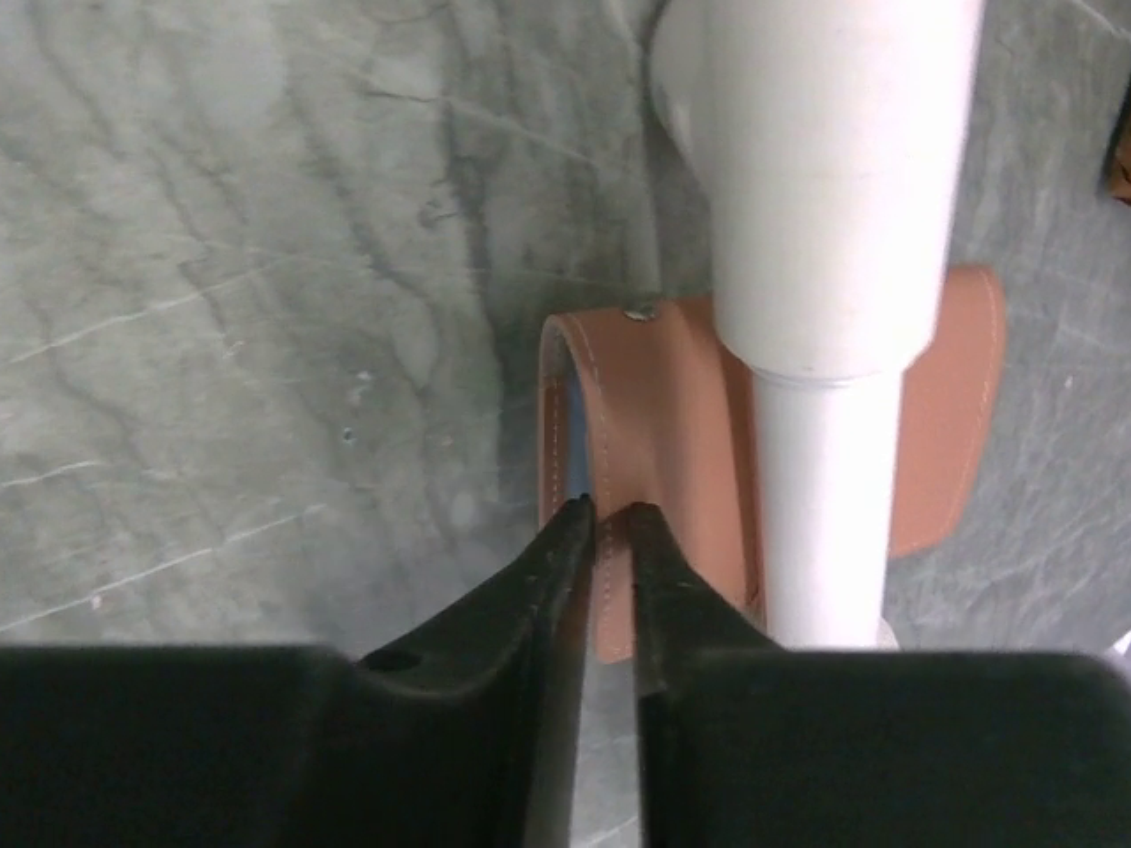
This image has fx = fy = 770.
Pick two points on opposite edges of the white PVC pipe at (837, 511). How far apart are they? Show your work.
True size: about 2.3 cm
Edge pixels: (762, 511), (889, 511)
Size in pixels = 889 - 762 = 127 px
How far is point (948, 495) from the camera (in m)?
0.176
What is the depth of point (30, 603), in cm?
11.8
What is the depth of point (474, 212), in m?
0.129
